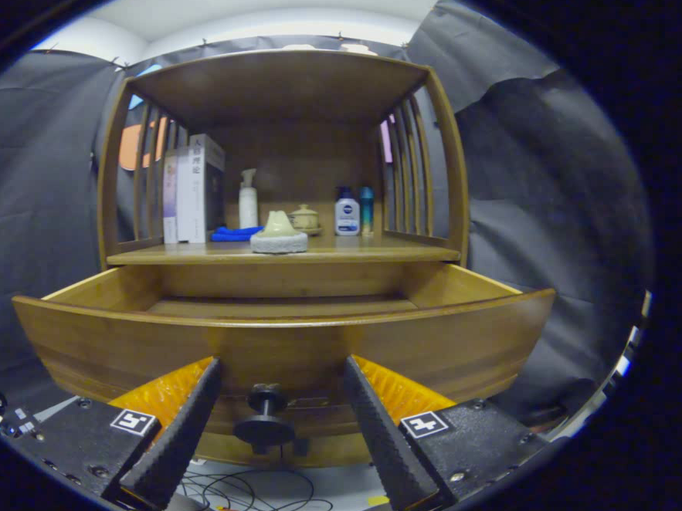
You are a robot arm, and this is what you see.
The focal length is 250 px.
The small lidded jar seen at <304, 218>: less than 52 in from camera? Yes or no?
Yes.
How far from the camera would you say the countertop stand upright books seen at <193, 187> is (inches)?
16.8
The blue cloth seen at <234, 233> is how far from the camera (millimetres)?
475
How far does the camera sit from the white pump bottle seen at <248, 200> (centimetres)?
56.0
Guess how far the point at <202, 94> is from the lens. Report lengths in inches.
14.0
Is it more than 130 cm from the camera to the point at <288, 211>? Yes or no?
No.
